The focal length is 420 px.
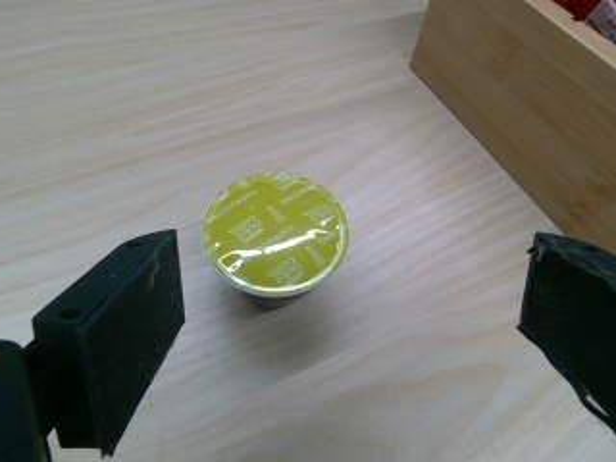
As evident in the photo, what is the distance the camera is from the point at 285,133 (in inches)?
9.15

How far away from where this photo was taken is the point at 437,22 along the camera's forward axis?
0.238 meters

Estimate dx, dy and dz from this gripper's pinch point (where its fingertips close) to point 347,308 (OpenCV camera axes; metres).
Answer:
(0.005, 0.025, 0.063)

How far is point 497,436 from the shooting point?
0.151 metres

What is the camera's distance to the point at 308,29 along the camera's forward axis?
292 mm

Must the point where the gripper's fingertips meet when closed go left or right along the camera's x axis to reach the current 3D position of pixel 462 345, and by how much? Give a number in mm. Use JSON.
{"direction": "right", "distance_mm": 52}

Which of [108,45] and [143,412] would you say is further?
[108,45]

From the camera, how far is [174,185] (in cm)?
20.8

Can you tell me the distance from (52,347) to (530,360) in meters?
0.170

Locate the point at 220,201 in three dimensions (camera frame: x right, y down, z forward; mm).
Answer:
(-33, -11, 159)

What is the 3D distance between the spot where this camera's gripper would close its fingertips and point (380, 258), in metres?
0.081

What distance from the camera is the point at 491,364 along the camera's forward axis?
166 mm

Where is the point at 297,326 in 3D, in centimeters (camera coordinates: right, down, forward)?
(-0.4, 3.9, 17.1)

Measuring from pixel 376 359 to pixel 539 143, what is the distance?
133mm

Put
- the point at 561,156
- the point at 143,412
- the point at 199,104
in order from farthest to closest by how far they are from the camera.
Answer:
the point at 199,104, the point at 561,156, the point at 143,412

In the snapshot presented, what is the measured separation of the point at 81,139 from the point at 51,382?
0.624 ft

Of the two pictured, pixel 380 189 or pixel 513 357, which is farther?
pixel 380 189

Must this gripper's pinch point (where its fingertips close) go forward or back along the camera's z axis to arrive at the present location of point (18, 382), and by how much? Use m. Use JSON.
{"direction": "back", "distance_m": 0.056}

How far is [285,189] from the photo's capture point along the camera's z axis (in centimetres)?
16.3

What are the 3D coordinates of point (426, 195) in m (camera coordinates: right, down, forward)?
(0.061, -0.018, 0.214)

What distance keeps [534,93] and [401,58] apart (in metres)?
0.108

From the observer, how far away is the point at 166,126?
0.756 ft

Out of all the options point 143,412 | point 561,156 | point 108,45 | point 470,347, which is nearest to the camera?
point 143,412

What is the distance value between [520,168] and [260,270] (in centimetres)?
15.4

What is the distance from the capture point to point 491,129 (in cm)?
22.6

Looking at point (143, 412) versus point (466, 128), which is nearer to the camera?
point (143, 412)

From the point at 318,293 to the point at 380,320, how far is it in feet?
0.092
